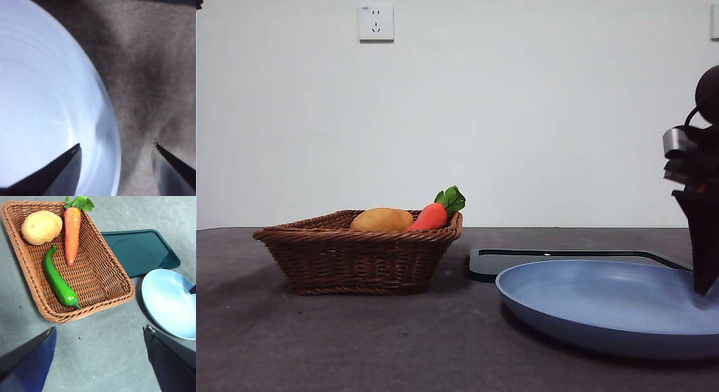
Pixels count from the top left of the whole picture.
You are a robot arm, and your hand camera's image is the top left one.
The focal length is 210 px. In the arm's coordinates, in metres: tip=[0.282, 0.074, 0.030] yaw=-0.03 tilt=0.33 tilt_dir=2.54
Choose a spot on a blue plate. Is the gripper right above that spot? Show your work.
Blue plate: pixel (22, 91)
Spot straight below the gripper: (121, 154)
Error right in the image ≈ -0.077 m
Error up in the image ≈ 0.035 m
Image right, in the arm's axes = (cos(yaw), sin(yaw)) = (cos(-0.03), sin(-0.03)) = (1.000, -0.030)
Image up, in the arm's axes = (-sin(yaw), cos(yaw)) = (0.030, 1.000)
Move = error right * image right + error up * image up = -0.077 * (1.000, -0.030) + 0.035 * (0.030, 1.000) = (-0.076, 0.037) m
Target = tip + move = (0.282, 0.074) + (-0.076, 0.037) = (0.206, 0.111) m
Distance to move = sqrt((-0.076)^2 + 0.037^2) = 0.085 m
Lined up (within 0.02 m)? 0.085 >= 0.02, so no
